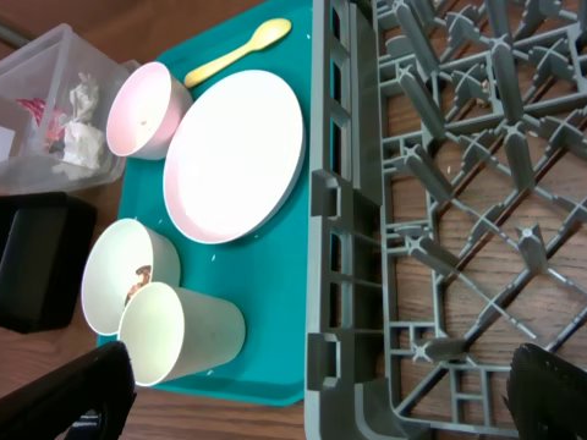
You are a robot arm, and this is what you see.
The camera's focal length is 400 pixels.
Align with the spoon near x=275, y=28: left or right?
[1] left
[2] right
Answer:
[1] left
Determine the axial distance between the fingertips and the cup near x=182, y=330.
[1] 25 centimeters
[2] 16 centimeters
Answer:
[2] 16 centimeters
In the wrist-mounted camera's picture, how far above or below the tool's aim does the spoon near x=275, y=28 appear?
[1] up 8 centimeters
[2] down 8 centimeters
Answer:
[1] up 8 centimeters
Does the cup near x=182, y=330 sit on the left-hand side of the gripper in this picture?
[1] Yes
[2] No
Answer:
[1] Yes
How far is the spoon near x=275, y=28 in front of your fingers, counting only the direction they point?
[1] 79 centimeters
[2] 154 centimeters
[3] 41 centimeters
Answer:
[3] 41 centimeters
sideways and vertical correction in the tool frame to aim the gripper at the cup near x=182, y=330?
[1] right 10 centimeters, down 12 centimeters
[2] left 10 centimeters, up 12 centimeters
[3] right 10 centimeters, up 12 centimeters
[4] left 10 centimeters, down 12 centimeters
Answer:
[4] left 10 centimeters, down 12 centimeters
